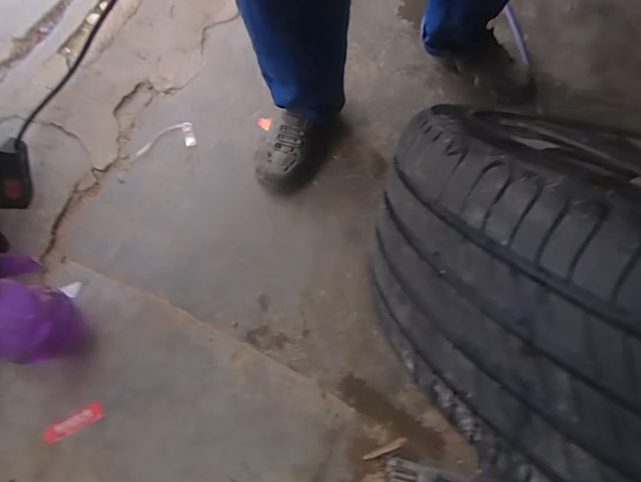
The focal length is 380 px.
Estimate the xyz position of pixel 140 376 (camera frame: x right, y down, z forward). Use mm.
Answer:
(-311, 233, 656)

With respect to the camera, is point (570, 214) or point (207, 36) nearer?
point (570, 214)

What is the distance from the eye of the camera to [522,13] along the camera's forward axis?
927 mm

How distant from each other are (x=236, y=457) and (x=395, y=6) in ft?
3.393

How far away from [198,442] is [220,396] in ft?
0.256

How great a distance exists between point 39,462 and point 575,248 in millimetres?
801

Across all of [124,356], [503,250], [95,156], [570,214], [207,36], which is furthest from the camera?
[207,36]

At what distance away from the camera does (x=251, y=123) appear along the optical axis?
2.697 ft

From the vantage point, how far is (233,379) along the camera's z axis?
2.179 feet

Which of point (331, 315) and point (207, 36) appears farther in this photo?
point (207, 36)

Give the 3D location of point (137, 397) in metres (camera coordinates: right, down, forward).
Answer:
(-0.312, 0.267, 0.646)

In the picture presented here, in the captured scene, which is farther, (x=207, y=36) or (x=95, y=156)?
(x=207, y=36)

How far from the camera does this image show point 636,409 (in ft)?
0.683

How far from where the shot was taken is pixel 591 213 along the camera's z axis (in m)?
0.220

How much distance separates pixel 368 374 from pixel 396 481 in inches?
6.92

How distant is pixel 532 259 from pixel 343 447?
0.527 meters

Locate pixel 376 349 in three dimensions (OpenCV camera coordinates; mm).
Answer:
(103, 199, 694)

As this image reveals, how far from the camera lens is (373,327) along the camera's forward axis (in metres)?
0.700

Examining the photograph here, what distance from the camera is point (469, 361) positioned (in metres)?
0.286

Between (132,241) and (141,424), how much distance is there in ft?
1.084

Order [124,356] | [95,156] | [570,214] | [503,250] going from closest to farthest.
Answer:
[570,214] → [503,250] → [124,356] → [95,156]

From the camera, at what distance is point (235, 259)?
73.1cm

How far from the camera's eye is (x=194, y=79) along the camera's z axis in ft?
2.797
